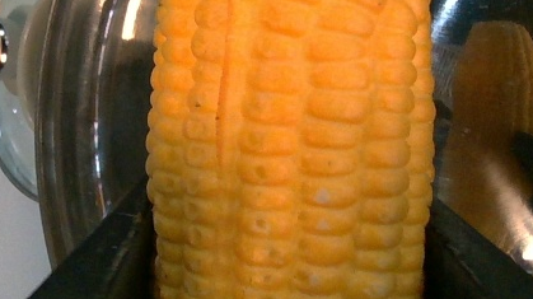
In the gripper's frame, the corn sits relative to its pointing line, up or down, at 33 mm up.
